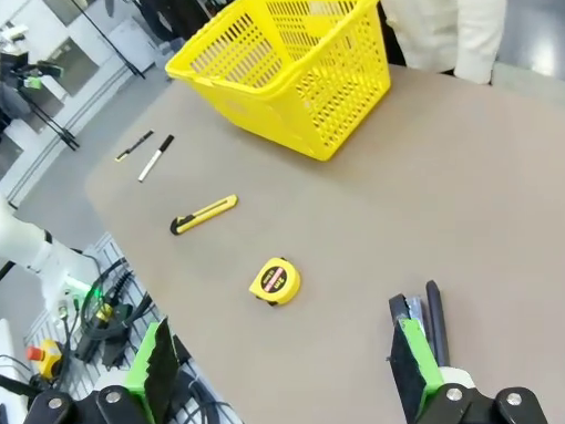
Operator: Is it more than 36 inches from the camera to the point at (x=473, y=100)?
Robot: No.
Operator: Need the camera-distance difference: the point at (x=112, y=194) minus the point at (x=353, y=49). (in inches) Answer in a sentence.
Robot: Measured from the camera, the point at (x=112, y=194) sits behind the point at (x=353, y=49) by 15.7 inches.
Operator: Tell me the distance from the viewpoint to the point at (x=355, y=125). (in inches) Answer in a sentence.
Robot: Along the camera's viewing axis, the point at (x=355, y=125) is 24.3 inches out.
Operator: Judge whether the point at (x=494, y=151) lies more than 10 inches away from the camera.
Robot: Yes.
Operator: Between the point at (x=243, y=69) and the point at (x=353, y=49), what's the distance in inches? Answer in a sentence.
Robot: The 3D distance between the point at (x=243, y=69) and the point at (x=353, y=49) comes to 12.1 inches.
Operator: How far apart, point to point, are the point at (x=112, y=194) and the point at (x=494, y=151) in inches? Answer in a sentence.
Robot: The direct distance between the point at (x=112, y=194) and the point at (x=494, y=151) works out to 32.8 inches.
